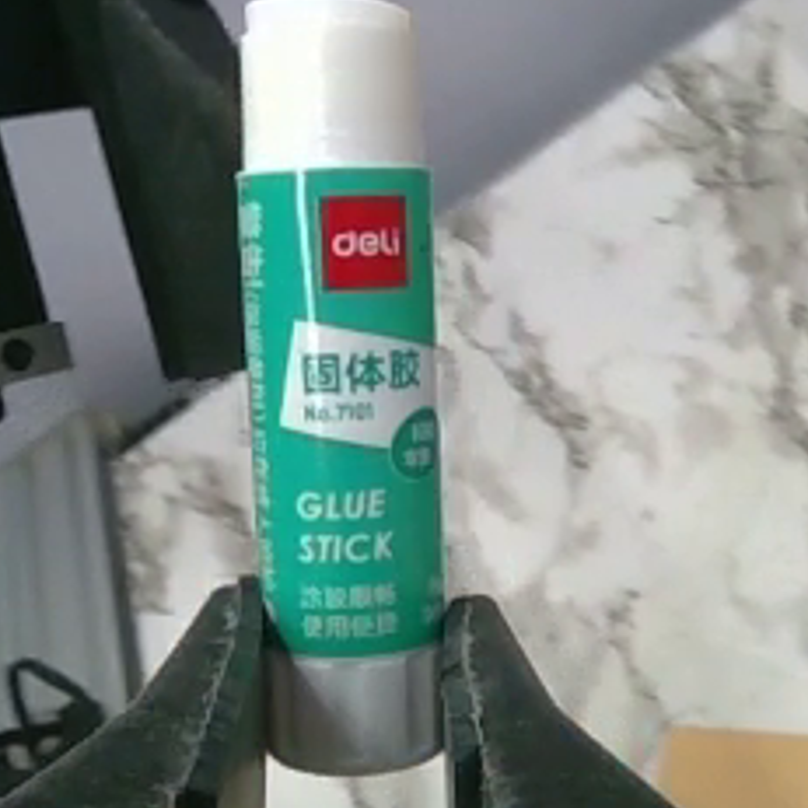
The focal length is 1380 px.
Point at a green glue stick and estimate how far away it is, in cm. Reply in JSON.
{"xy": [337, 222], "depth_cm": 13.0}
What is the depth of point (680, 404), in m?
0.54
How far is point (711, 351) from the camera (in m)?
0.54
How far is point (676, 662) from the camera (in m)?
0.48
